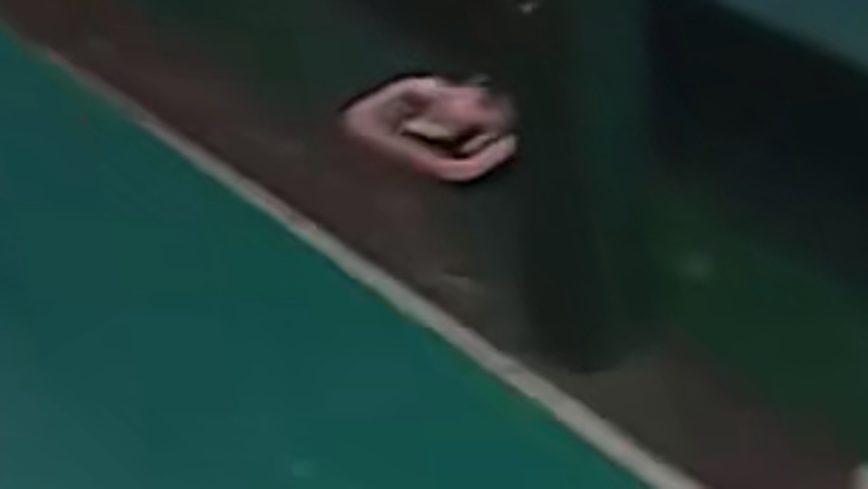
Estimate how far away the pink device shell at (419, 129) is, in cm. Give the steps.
Opposite edges: (340, 119), (518, 136)
Real span: about 8.9 cm
Span in pixels = sqrt((518 - 340)^2 + (136 - 119)^2) = 179 px
Focal length: about 1830 px
Distance = focal length * real span / span in pixels = 1830 * 8.9 / 179 = 91.0 cm
